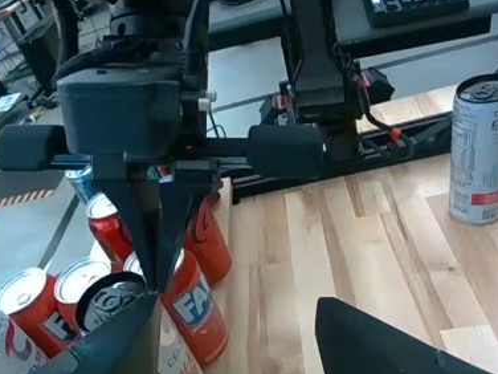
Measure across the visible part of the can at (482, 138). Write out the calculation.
Real size ≈ 15.8 cm
Endpoints: (470, 223), (492, 75)
Size in the image = √((492 - 470)² + (223 - 75)²) = 150 px
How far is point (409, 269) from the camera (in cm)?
47.1
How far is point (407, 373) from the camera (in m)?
0.067
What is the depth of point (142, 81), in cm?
17.5
